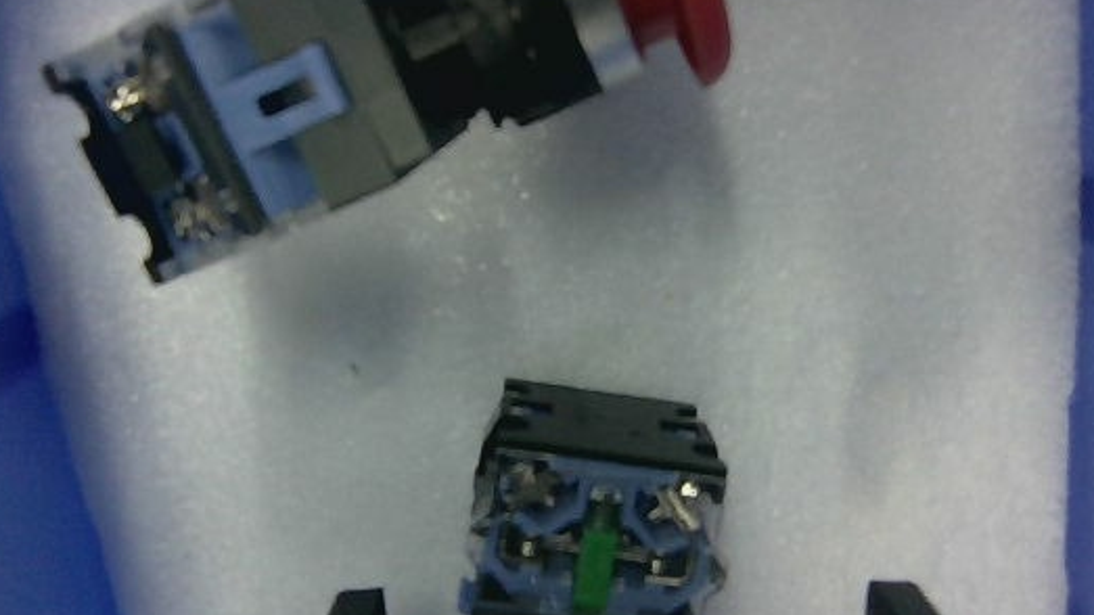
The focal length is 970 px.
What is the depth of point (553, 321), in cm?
15.8
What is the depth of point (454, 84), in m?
0.119
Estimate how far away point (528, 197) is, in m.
0.154
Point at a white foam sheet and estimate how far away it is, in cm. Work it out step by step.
Location: (821, 247)
Edges: (61, 398), (1073, 302)
Size in pixels = √((1073 − 61)² + (398 − 302)²) = 1017 px
Actual size ≈ 16.8 cm
Depth = focal length × actual size ÷ size in pixels = 970 × 16.8 ÷ 1017 = 16.0 cm
